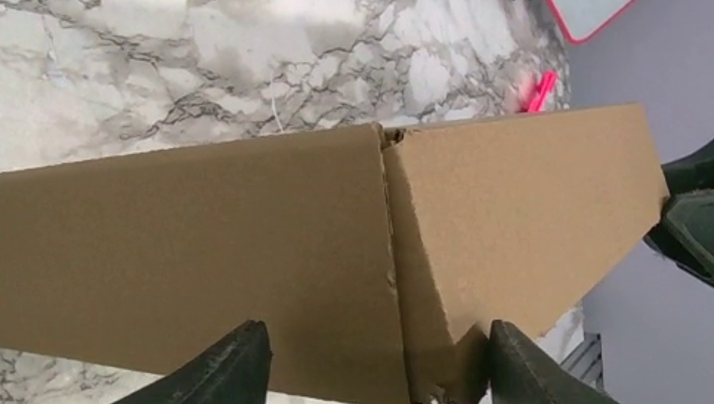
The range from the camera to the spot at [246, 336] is 13.1 cm.
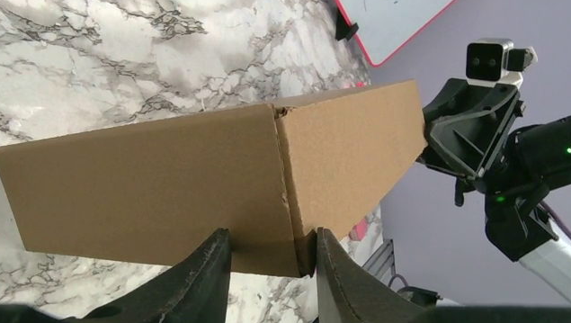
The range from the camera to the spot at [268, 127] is 12.9 cm.
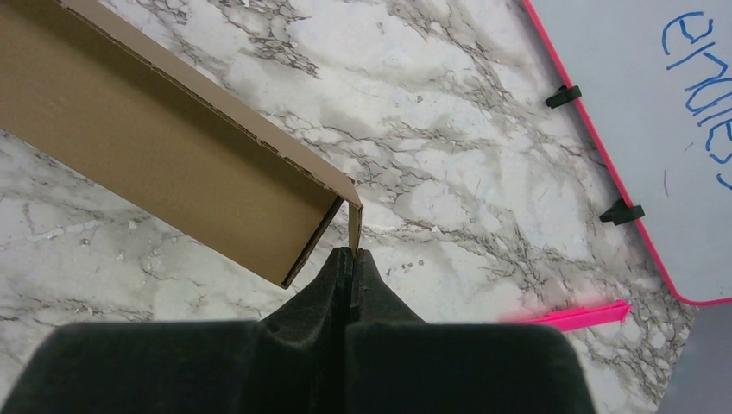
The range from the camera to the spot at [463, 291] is 39.3 cm.
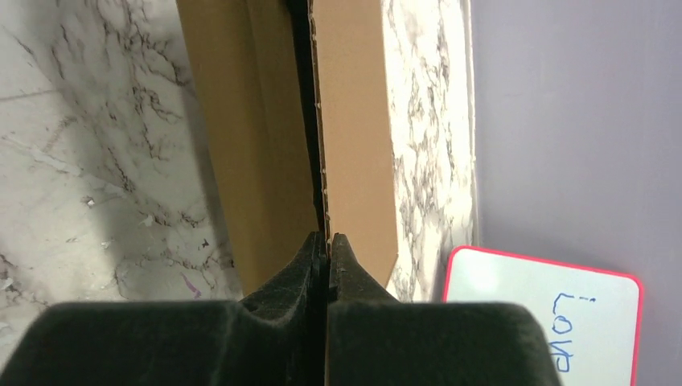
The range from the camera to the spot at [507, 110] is 59.2 cm.
